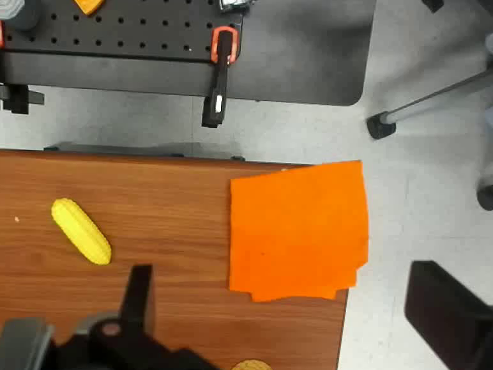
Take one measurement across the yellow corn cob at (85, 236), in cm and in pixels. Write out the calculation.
True size: about 9.1 cm
Opposite edges: (55, 200), (108, 263)
Size in the image = sqrt((108 - 55)^2 + (263 - 200)^2) = 82 px
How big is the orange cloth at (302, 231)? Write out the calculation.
True size: about 16.4 cm
Opposite edges: (231, 234), (367, 229)
Size in the image = sqrt((367 - 231)^2 + (234 - 229)^2) = 136 px
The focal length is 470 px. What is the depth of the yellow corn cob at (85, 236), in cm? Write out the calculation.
Depth = focal length * true size / size in the image = 470 * 9.1 / 82 = 52.2 cm
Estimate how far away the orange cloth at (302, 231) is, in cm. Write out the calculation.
Depth = focal length * true size / size in the image = 470 * 16.4 / 136 = 56.7 cm
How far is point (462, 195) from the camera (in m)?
1.32
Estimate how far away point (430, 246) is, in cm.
135.4
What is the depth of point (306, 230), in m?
0.55
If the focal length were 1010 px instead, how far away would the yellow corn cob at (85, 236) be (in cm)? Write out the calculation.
Depth = focal length * true size / size in the image = 1010 * 9.1 / 82 = 112.1 cm
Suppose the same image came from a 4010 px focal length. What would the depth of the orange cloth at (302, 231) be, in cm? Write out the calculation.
Depth = focal length * true size / size in the image = 4010 * 16.4 / 136 = 483.6 cm
